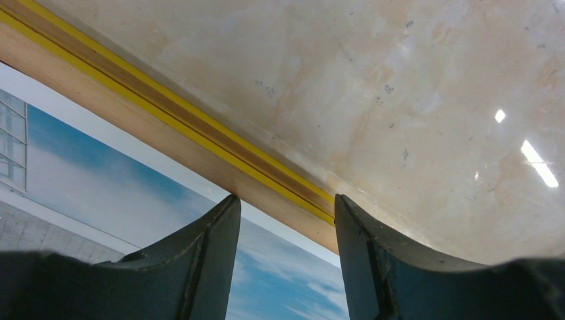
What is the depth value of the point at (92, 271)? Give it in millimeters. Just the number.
42

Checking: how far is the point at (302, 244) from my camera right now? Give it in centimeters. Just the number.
18.0

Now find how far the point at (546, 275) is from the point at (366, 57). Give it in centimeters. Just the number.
11.3

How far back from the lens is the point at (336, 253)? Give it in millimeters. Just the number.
170

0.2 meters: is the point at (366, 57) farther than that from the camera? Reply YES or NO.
NO

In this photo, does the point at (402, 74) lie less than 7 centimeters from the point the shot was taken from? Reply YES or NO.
NO

